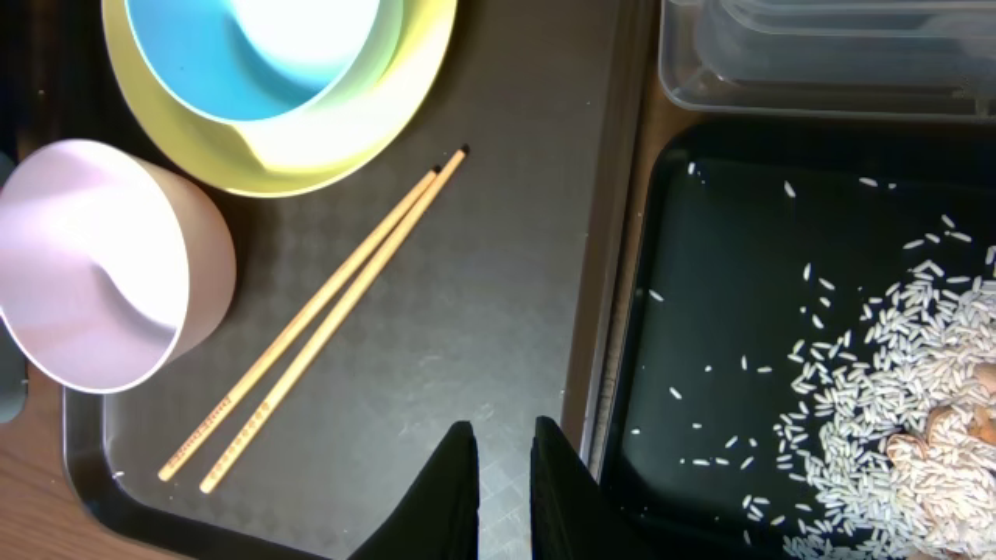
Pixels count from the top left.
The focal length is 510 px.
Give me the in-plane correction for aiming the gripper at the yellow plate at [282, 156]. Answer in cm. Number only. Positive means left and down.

(10.9, -2.1)

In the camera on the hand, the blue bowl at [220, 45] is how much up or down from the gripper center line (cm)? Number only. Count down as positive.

-7.3

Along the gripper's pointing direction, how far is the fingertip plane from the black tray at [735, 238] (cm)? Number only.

13.1

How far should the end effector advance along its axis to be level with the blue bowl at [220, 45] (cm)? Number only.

19.1

